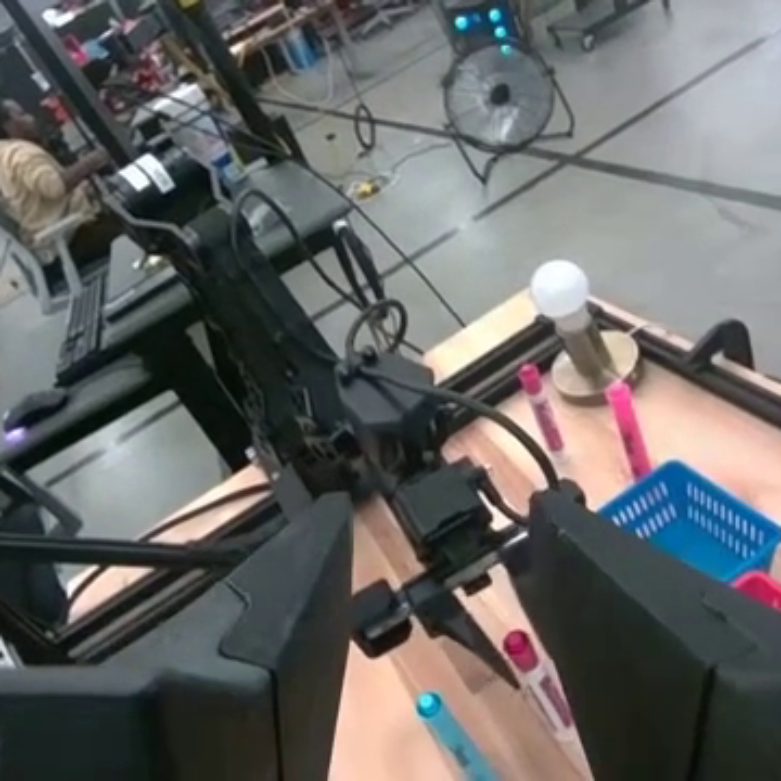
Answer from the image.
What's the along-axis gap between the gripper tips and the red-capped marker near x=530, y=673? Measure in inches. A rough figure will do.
About 11 inches
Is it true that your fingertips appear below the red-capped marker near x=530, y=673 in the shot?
No
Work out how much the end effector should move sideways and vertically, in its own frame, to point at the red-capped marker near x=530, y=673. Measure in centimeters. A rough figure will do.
9 centimeters to the right, 27 centimeters down
